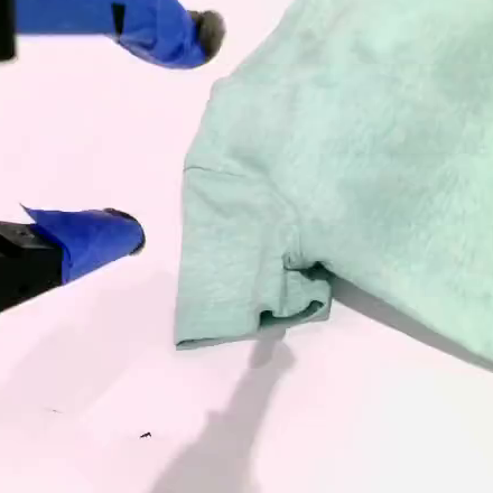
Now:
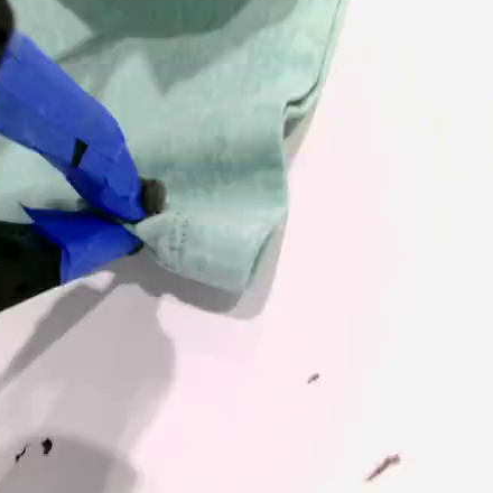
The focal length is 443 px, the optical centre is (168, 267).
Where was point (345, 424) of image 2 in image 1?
out of view
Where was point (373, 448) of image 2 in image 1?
out of view
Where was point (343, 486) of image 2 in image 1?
out of view
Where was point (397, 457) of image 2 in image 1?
out of view
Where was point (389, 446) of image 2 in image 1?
out of view
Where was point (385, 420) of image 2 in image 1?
out of view
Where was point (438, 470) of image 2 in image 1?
out of view
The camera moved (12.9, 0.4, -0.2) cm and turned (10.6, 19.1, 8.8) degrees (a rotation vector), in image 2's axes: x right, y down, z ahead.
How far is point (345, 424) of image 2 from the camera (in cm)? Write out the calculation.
In image 1: out of view, so can't triangulate
Estimated depth: about 7.6 cm
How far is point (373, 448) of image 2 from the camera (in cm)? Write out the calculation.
In image 1: out of view, so can't triangulate
Estimated depth: about 7.2 cm
